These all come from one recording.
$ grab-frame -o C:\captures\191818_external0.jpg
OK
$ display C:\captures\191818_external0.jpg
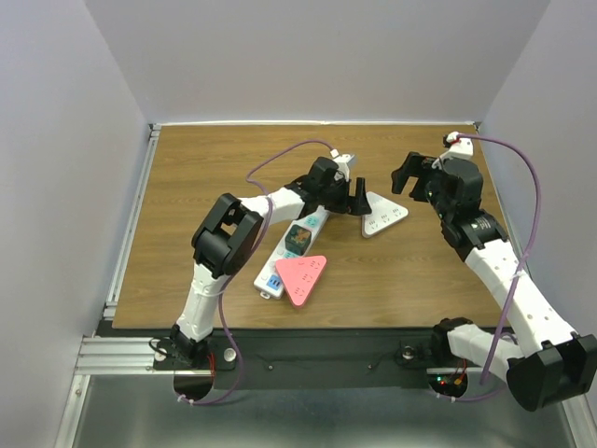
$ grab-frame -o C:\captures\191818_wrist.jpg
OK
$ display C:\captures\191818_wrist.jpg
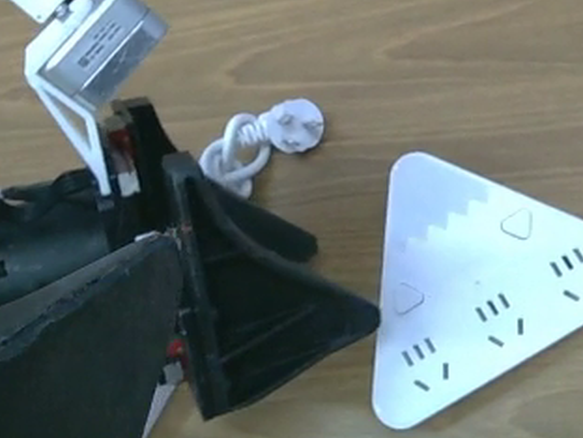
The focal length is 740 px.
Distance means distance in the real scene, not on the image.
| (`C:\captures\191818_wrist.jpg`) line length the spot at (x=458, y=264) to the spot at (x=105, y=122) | 17.2 centimetres |
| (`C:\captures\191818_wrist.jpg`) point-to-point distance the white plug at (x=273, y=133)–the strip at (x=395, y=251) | 11.5 centimetres |
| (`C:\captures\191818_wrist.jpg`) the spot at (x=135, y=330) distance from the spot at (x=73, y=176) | 18.4 centimetres |
